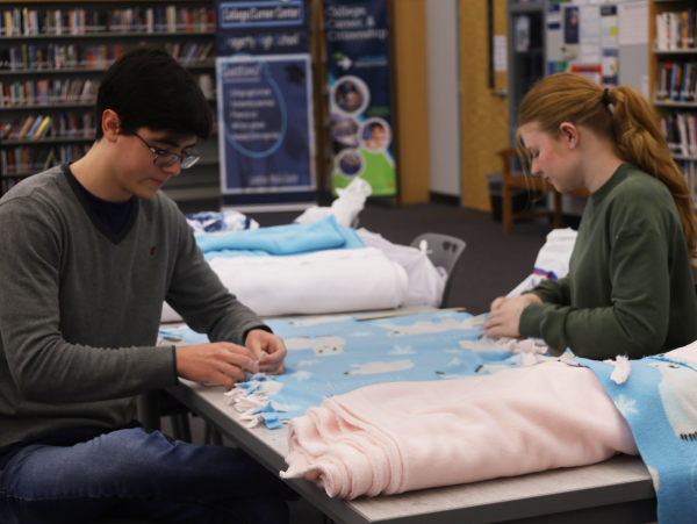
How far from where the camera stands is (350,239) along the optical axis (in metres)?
2.77

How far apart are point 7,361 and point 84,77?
26.6ft

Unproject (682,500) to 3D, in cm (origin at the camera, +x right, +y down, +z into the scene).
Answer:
(43, 30, 107)

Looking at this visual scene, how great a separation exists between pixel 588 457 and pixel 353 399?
33 centimetres

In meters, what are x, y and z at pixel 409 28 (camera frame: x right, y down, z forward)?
(0.63, -2.41, 8.67)

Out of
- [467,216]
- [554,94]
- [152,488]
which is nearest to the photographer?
[152,488]

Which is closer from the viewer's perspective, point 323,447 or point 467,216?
point 323,447

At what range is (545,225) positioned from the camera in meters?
7.26

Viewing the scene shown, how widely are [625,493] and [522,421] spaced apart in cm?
15

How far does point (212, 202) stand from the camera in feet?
30.6

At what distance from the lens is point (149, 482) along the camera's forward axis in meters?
1.35

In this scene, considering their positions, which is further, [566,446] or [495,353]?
[495,353]

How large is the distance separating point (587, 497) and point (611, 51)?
19.4ft

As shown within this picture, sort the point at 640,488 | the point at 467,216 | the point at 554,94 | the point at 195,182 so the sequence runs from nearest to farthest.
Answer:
1. the point at 640,488
2. the point at 554,94
3. the point at 467,216
4. the point at 195,182

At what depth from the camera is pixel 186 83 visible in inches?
60.5

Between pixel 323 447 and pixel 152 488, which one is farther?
pixel 152 488

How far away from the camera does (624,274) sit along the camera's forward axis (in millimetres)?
1566

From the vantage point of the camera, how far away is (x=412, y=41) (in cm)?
873

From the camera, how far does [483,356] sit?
1757 mm

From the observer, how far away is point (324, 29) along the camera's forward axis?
338 inches

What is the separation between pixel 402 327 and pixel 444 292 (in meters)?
0.81

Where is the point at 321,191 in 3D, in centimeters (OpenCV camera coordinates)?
(-31, -82, 966)

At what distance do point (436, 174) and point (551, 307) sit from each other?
730 cm
